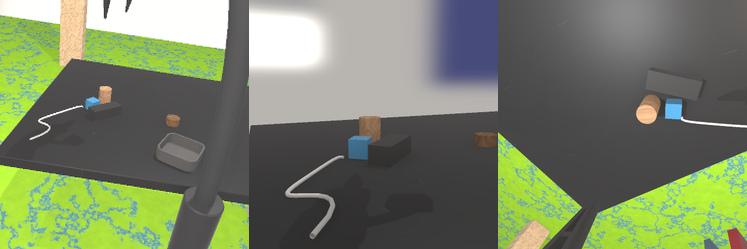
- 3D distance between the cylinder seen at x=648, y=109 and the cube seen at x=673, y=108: 5.6 cm
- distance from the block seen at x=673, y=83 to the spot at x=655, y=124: 11.9 cm
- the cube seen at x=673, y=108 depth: 35.6 cm
